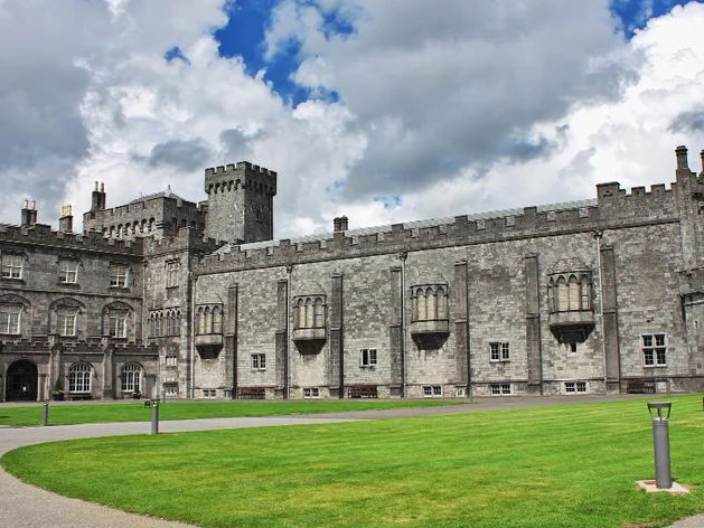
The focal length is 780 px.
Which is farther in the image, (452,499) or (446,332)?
(446,332)

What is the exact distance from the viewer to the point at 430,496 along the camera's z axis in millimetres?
10552

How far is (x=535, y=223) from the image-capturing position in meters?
44.3

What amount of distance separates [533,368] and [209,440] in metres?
27.1

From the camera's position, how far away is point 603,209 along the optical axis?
42.1 m

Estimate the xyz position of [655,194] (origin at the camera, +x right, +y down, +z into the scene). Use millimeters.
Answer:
(16113, -3713, 40872)

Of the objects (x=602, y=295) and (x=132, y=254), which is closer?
(x=602, y=295)

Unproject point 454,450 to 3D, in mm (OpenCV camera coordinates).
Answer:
(2029, 3667, 15400)

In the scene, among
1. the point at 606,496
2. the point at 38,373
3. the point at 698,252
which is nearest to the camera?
the point at 606,496

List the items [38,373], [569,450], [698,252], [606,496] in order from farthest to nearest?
[38,373] → [698,252] → [569,450] → [606,496]

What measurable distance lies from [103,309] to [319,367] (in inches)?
733

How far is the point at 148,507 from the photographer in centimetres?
1040

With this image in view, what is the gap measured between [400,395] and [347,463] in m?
33.7

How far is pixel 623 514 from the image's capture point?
30.3 ft

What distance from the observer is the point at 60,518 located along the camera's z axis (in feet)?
32.9

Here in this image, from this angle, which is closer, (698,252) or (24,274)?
(698,252)

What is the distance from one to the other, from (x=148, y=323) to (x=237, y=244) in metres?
9.19

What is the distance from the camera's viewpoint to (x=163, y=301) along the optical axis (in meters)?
60.5

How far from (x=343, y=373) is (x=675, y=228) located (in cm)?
2206

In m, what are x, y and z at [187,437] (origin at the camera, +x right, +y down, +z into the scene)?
(-4.11, 4.36, 19.94)

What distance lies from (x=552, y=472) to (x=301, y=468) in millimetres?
4242

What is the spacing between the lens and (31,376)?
53.9m

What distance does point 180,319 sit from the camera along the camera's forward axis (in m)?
59.0
